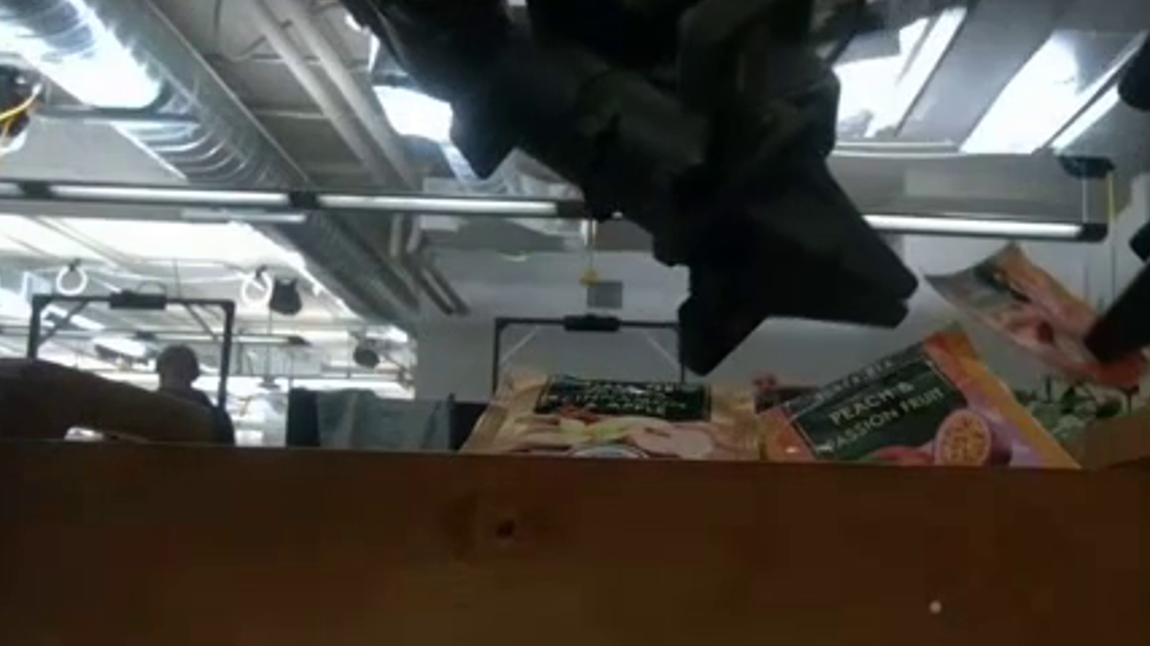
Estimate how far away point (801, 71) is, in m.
0.374
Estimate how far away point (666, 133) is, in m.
0.350
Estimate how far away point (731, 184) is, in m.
0.316
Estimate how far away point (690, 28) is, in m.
0.279
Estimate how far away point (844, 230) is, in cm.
33.3
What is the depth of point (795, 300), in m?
0.351
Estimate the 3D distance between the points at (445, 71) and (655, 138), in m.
0.121
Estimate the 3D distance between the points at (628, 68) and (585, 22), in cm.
4.8
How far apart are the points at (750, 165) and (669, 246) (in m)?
0.061
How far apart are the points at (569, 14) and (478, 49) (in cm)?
4.5
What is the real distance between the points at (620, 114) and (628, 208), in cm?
3.7
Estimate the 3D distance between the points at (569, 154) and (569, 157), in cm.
0.1
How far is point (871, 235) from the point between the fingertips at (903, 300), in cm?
2.8
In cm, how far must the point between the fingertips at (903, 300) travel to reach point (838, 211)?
4.2
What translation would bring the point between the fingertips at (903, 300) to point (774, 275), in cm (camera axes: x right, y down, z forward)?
-4.7, -1.4, 2.2
